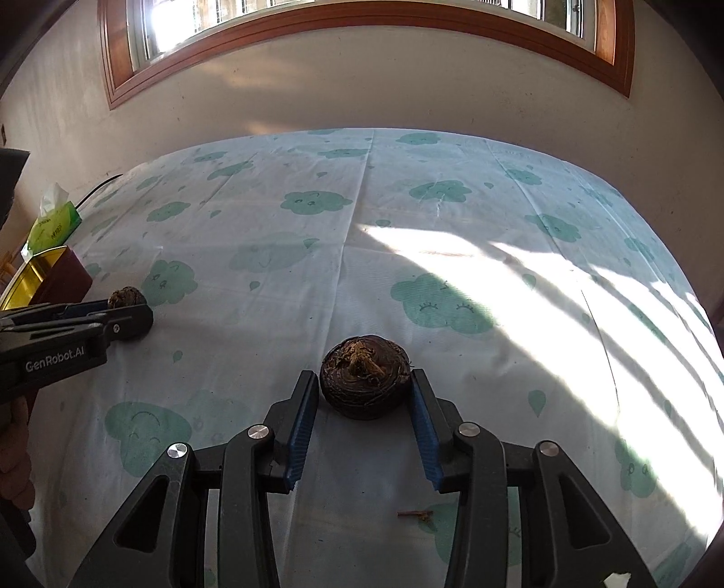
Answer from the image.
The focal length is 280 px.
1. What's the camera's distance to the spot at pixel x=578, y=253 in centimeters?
The spot at pixel x=578, y=253 sits 19.0 cm from the camera.
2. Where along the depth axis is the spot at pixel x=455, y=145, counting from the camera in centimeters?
Looking through the camera, the spot at pixel x=455, y=145 is about 34.6 cm away.
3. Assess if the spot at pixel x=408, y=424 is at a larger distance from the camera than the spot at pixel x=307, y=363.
no
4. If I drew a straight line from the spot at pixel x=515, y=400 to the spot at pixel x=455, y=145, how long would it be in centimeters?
The estimated distance from the spot at pixel x=455, y=145 to the spot at pixel x=515, y=400 is 37.2 cm.
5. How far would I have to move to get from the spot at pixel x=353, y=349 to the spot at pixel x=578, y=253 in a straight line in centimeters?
The distance of the spot at pixel x=353, y=349 from the spot at pixel x=578, y=253 is about 22.2 cm.
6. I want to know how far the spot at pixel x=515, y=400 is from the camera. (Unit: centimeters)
The range from the camera to the spot at pixel x=515, y=400 is 11.7 cm.
